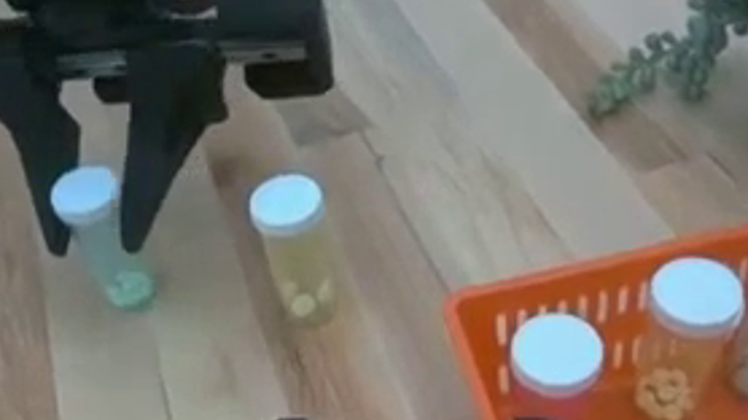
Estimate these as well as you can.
Operator: If the white cap at (555, 345) tows the pill bottle at (84, 192) behind it, which way is the pair heading in the image, left or right?
Robot: right
Operator: If a robot misplaced the white cap at (555, 345) onto the pill bottle at (84, 192)'s location, which direction in the image fixes it, right or left?
Robot: right
